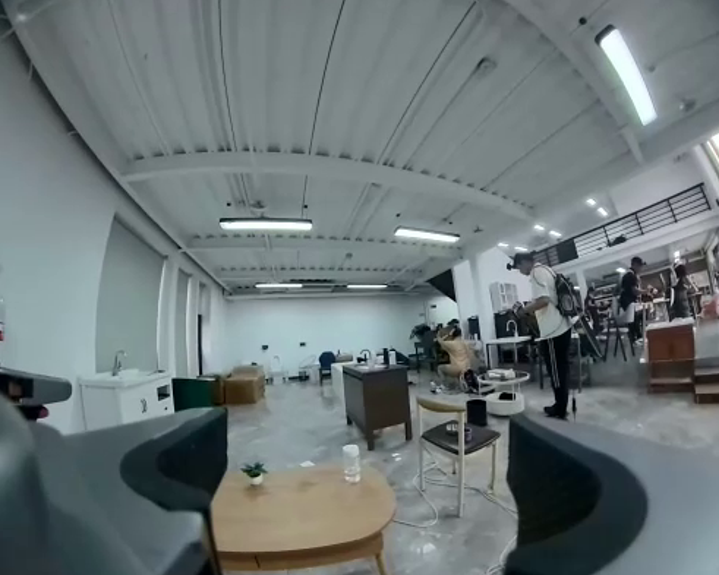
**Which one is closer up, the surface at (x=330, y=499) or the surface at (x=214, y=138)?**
The surface at (x=330, y=499).

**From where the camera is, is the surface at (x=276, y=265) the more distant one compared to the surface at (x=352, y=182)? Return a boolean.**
True

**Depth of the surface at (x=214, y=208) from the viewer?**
2.64 metres.

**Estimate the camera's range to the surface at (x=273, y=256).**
4.34 metres.

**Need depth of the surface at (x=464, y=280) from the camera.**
4.78 metres.

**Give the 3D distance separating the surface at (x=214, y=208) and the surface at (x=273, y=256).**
1.77 metres.

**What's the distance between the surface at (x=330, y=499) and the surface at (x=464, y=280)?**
4.98 metres.

